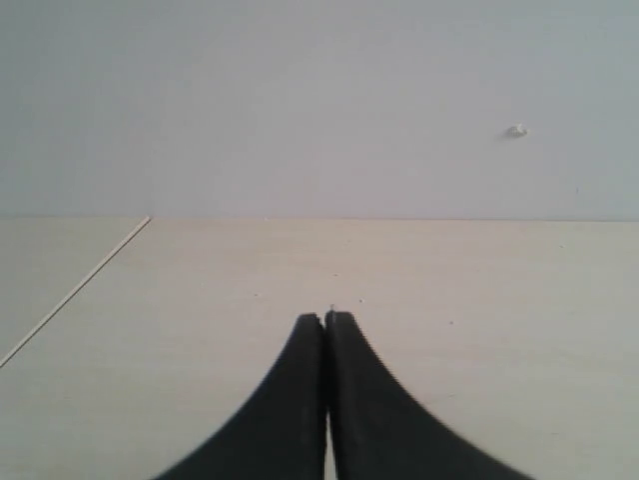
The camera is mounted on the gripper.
Prompt: Which is further off, the spot at pixel (579,88) or the spot at pixel (185,211)? Tell me briefly.
Response: The spot at pixel (185,211) is the more distant one.

Prompt: Which is further off, the spot at pixel (571,77) or the spot at pixel (305,205)? Tell me briefly.
Response: The spot at pixel (305,205) is the more distant one.

Prompt: Which is further off, the spot at pixel (93,220) or the spot at pixel (602,169)? Tell me briefly.
Response: The spot at pixel (93,220) is the more distant one.

